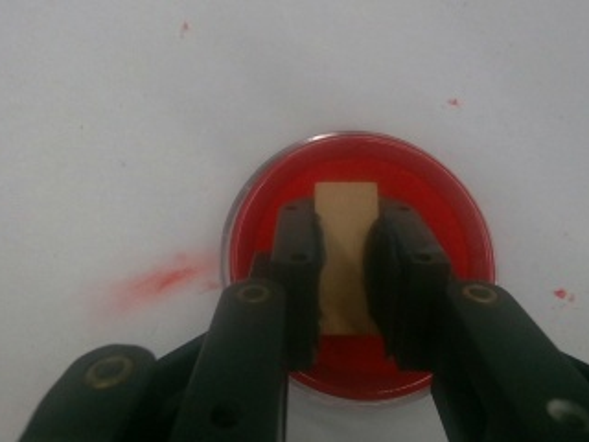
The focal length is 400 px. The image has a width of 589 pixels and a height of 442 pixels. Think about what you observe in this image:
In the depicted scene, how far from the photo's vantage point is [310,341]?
76 mm

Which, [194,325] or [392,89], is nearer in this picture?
[194,325]

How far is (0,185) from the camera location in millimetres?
127

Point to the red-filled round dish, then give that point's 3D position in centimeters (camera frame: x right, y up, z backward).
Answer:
(435, 197), at (4.3, 0.7, -12.1)

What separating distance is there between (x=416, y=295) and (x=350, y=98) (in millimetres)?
89

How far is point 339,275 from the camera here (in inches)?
3.64

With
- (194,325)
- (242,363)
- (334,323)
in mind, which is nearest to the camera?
(242,363)

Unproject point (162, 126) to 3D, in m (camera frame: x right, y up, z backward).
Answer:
(-0.044, 0.032, -0.135)

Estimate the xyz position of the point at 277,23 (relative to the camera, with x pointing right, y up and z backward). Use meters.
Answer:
(-0.006, 0.073, -0.148)

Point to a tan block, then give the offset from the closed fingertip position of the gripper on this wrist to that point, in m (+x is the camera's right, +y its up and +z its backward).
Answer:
(345, 249), offset (-0.001, 0.000, 0.019)

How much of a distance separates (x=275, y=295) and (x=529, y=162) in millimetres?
116

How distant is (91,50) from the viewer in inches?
5.55

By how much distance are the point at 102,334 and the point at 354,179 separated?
0.09m

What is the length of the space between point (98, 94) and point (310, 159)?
0.08 m

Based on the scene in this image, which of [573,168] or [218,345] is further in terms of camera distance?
[573,168]

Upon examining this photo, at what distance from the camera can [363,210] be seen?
9.4cm

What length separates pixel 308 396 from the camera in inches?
4.55

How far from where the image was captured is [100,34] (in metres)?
0.14

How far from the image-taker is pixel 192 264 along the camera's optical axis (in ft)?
0.41
